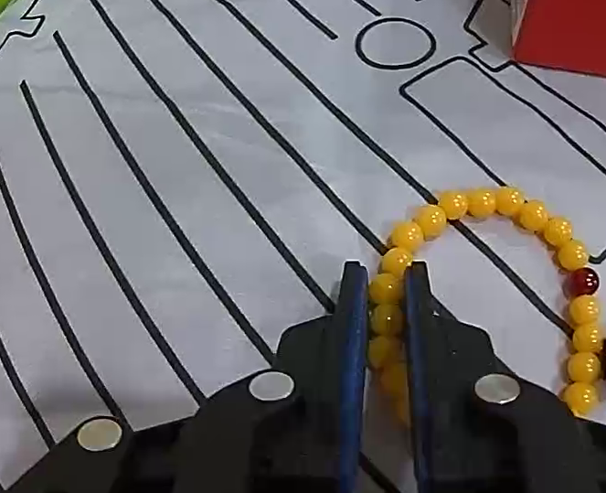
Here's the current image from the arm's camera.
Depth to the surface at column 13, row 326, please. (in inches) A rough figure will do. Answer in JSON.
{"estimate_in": 5}
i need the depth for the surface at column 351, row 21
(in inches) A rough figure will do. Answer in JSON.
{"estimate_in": 7}
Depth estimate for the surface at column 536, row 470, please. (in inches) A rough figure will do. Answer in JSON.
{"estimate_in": 2}
